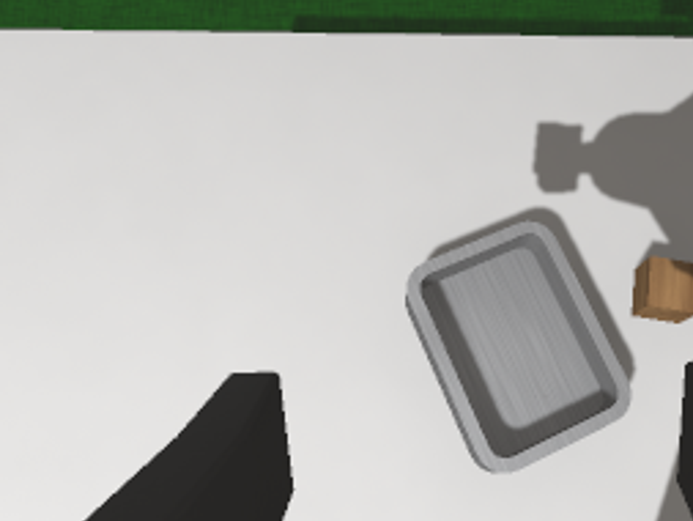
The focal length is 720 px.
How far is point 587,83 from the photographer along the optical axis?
0.419m

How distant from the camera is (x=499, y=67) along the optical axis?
42.6 centimetres

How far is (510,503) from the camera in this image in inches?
14.12

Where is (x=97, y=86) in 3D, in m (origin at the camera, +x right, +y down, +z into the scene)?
(-0.137, -0.099, 0.435)

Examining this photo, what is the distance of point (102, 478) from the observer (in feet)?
1.236

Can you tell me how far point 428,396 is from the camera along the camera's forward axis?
1.233ft

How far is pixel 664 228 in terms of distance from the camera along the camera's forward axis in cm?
39.2

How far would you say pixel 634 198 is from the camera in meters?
0.398

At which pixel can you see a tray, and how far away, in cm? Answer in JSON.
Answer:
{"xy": [516, 346], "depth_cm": 37.6}

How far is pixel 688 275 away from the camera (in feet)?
1.168

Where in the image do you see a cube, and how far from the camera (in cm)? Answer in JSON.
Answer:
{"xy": [666, 289], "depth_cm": 35.5}
